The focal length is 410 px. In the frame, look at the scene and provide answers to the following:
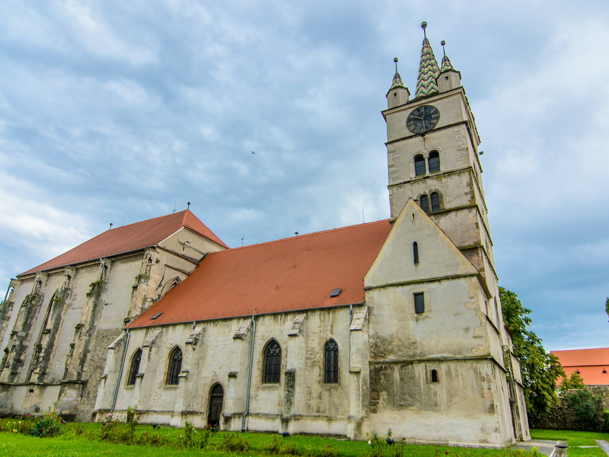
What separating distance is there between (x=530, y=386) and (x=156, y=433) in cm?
2220

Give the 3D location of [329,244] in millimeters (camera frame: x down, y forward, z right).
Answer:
(920, 23410, 1416)

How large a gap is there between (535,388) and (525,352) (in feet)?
7.08

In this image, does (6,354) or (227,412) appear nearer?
(227,412)

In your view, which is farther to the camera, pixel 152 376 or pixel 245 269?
pixel 245 269

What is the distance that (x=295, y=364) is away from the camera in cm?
1685

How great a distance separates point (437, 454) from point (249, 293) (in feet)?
41.9

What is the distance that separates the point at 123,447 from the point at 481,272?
14.7m

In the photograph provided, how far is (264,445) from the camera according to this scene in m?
11.9

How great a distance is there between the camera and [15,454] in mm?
8852

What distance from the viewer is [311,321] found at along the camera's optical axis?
17.7 m

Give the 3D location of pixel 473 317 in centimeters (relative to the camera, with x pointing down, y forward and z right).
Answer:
(318, 1452, 601)

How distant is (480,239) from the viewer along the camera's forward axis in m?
18.4

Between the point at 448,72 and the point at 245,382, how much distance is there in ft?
65.4

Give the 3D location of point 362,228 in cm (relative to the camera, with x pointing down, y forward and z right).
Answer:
(0, 2369, 336)

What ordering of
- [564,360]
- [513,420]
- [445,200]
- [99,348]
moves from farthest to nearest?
[564,360] → [99,348] → [445,200] → [513,420]

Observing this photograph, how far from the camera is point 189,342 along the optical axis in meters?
19.6

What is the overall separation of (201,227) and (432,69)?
64.6 ft

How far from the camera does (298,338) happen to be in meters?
17.3

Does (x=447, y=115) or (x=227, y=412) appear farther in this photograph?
(x=447, y=115)

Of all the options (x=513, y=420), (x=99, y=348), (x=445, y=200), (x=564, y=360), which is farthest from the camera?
(x=564, y=360)

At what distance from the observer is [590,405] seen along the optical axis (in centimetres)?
3235

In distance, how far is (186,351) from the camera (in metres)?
19.7
